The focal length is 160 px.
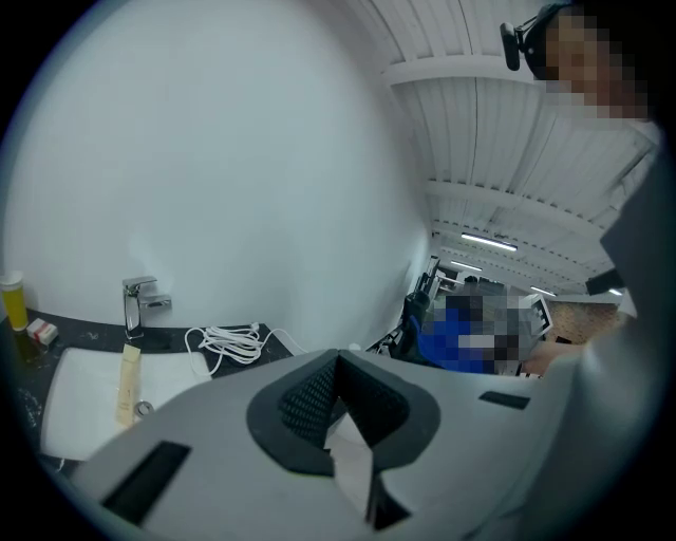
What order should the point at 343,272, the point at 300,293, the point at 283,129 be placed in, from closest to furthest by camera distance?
the point at 283,129 → the point at 300,293 → the point at 343,272

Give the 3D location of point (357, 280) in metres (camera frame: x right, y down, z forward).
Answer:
(0.200, 0.122, 1.823)

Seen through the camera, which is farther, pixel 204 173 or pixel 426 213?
pixel 426 213

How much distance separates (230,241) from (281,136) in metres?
0.629

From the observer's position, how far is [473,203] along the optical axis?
2908mm

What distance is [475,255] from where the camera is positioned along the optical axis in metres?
4.619

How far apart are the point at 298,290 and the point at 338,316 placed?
744mm

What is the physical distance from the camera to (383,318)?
10.687 ft

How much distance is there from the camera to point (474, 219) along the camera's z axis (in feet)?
11.380

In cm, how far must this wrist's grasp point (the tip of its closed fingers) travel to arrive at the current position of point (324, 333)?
163.8

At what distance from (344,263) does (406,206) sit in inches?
66.12

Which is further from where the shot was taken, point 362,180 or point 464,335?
point 362,180

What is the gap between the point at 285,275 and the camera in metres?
1.031

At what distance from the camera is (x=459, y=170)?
226.6 centimetres

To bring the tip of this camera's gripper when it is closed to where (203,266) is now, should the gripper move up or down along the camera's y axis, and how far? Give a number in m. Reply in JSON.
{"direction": "up", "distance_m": 0.068}

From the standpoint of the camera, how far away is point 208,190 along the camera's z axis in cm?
54.2

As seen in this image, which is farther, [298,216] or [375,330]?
[375,330]

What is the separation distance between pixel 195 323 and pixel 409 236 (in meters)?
3.269

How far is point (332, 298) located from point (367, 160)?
4.512 feet

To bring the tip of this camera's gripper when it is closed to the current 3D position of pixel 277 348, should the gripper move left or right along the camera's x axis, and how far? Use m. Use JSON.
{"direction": "left", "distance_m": 0.339}

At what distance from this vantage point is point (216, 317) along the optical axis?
0.721 meters

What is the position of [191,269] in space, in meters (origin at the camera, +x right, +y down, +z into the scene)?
(-0.688, 0.000, 0.582)

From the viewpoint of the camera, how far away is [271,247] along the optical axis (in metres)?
0.893

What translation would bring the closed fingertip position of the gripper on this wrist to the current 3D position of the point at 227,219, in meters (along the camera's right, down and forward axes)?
(-0.547, -0.297, 0.543)

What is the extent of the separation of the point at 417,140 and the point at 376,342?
421.0 centimetres

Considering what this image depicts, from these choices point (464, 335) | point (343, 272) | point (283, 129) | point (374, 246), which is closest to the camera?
point (464, 335)

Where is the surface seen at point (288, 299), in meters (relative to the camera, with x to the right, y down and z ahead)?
(-0.370, 0.214, 1.109)
